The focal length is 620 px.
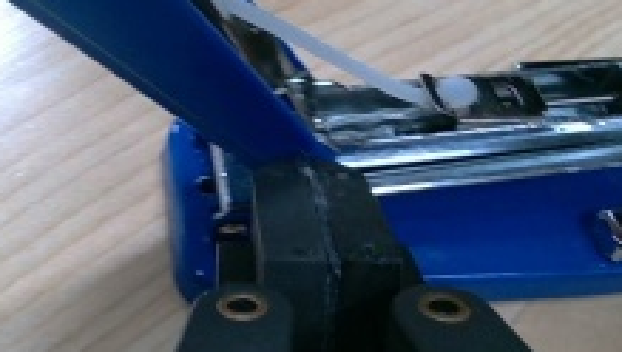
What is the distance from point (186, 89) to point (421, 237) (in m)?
0.060

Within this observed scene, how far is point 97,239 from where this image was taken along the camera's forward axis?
0.126 meters

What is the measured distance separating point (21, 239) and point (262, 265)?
0.273ft

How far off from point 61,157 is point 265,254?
9.4cm

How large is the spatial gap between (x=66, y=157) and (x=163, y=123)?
0.97 inches

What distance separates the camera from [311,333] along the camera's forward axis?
63 mm

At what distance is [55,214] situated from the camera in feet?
0.422

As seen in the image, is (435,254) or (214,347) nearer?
(214,347)

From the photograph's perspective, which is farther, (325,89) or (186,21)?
(325,89)

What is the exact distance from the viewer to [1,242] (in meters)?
0.122

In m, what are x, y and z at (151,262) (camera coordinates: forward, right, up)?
(0.125, -0.033, -0.018)

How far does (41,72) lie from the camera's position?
0.506 ft

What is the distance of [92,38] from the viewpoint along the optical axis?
7.3 cm

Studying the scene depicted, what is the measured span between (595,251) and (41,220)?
4.54 inches

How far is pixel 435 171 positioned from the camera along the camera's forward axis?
0.393 feet

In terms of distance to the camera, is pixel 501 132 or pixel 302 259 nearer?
pixel 302 259

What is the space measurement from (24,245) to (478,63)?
130mm

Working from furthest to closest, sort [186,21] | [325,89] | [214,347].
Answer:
1. [325,89]
2. [186,21]
3. [214,347]

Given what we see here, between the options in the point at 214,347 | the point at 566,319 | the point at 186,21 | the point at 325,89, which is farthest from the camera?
the point at 566,319

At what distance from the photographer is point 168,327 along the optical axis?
0.383 feet

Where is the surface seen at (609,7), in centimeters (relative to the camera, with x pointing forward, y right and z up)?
(20.8, 9.3, 5.3)

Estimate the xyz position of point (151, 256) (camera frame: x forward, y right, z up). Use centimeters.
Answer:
(12.6, -3.3, -1.7)

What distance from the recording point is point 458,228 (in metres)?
0.129
